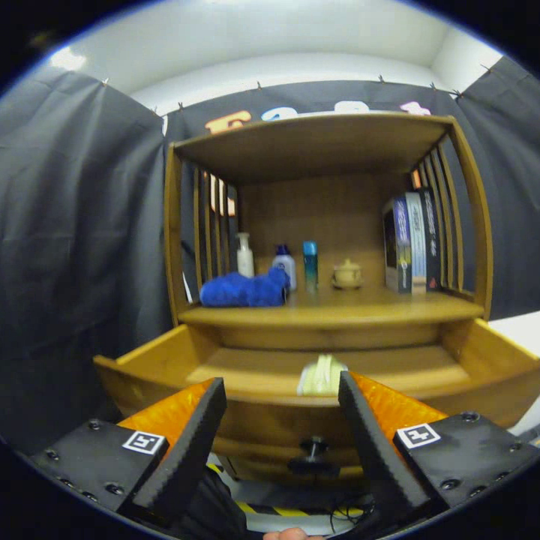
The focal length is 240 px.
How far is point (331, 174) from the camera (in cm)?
64.3
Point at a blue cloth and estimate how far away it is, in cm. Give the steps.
Pixel: (232, 291)
Endpoints: (202, 286), (288, 286)
Apparent span = 288 - 202 = 86 px
Real span ≈ 17.3 cm
Depth = focal length × real span / apparent span = 240 × 17.3 / 86 = 48.3 cm
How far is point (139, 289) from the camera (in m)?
1.029
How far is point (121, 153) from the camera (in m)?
0.920
